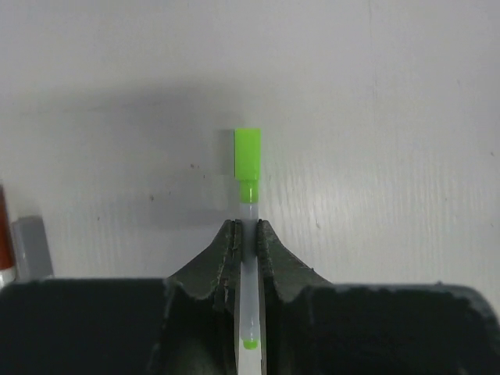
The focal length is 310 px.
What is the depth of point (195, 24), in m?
0.159
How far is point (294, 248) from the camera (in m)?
0.168
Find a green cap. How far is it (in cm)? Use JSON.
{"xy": [247, 138], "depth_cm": 14.4}
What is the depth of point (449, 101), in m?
0.171
